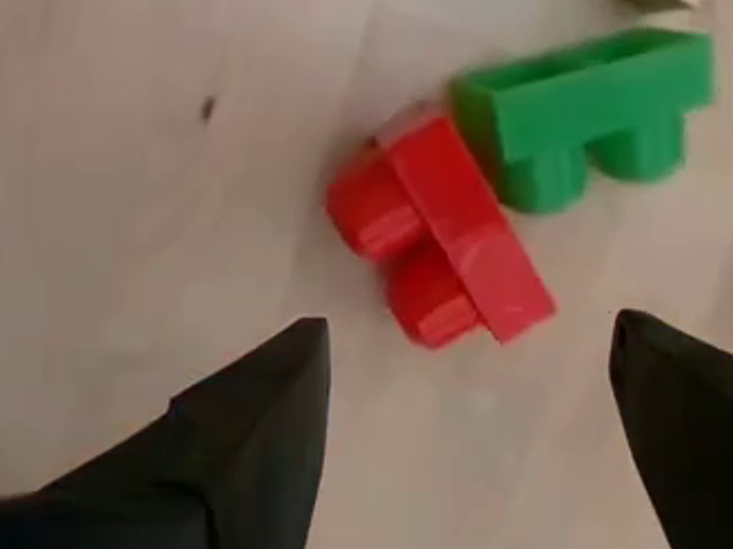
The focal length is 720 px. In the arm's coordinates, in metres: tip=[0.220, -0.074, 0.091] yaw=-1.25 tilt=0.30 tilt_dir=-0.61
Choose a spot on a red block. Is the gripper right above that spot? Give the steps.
Red block: pixel (438, 227)
Where the gripper would land: (362, 233)
Gap right in the picture ~ 0.019 m
Gap up in the picture ~ 0.002 m
Picture right, in the arm's axes = (cos(yaw), sin(yaw)) = (cos(-1.25), sin(-1.25)) = (0.315, -0.949)
Picture up, in the arm's axes = (-sin(yaw), cos(yaw)) = (0.949, 0.315)
Move = gap right * picture right + gap up * picture up = 0.019 * (0.315, -0.949) + 0.002 * (0.949, 0.315) = (0.008, -0.017) m
Target = tip + move = (0.220, -0.074) + (0.008, -0.017) = (0.228, -0.091) m
Distance to move = sqrt(0.008**2 + (-0.017)**2) = 0.019 m
Lined up (within 0.02 m)? 0.019 < 0.02, so yes
